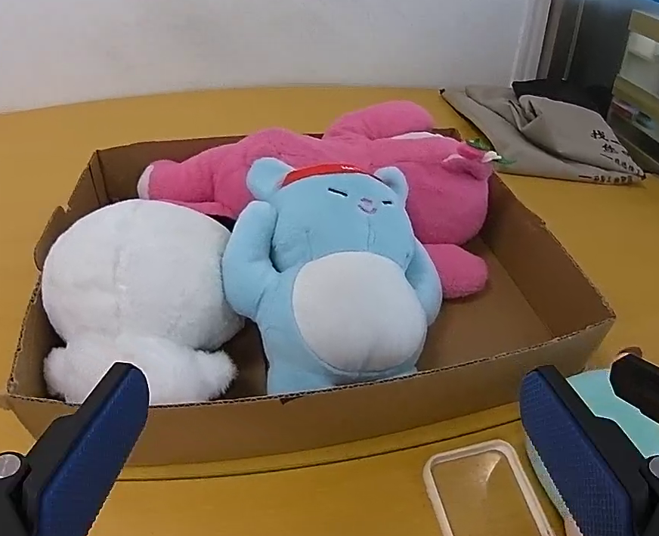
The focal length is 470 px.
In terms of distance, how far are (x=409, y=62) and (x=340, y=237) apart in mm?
763

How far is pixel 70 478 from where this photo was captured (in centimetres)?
7.3

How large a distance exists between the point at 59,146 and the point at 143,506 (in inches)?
24.38

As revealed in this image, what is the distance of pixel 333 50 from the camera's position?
879 mm

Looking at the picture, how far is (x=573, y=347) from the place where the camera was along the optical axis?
1.032 feet

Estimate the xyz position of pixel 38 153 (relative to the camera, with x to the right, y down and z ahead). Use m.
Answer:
(-0.479, -0.179, 0.635)

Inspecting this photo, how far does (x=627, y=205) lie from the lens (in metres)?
0.629

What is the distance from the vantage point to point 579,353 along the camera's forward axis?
12.81 inches

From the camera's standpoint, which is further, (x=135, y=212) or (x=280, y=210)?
(x=280, y=210)

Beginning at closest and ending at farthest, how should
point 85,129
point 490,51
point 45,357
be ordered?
point 45,357, point 85,129, point 490,51

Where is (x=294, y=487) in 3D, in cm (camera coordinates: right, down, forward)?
(-2.4, 15.1, 29.3)

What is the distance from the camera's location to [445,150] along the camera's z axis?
42.9 cm

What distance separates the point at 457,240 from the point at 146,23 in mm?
717

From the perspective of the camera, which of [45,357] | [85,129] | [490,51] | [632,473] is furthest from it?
[490,51]

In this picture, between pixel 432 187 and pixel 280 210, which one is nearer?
pixel 280 210

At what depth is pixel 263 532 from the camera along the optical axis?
10.41 inches

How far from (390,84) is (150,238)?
31.78 inches

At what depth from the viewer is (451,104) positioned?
0.867 meters

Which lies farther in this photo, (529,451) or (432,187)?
(432,187)

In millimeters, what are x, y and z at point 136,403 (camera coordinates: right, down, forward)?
(-48, 34, 106)

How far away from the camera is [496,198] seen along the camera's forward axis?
0.480 meters

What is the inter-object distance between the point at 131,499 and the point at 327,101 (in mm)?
764

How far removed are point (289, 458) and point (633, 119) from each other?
954mm
